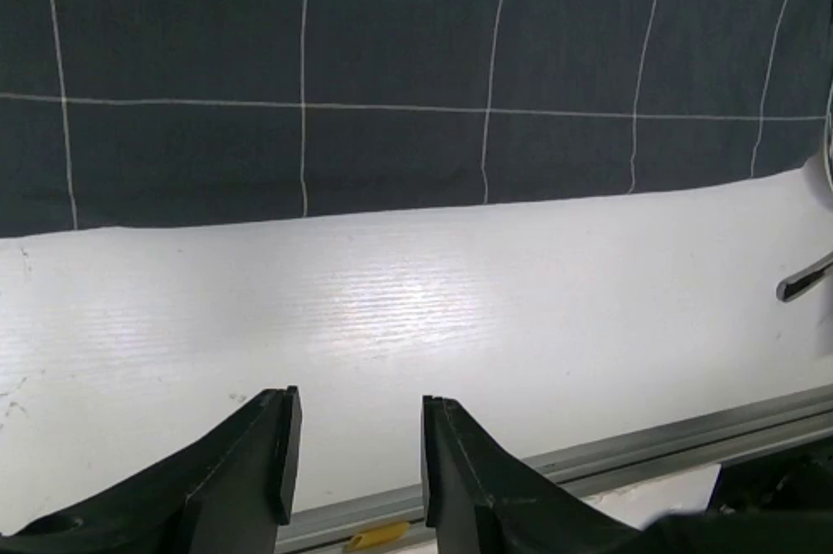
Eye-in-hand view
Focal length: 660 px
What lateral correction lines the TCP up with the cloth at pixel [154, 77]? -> 8.8 cm to the left
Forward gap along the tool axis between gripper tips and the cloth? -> ~16.5 cm
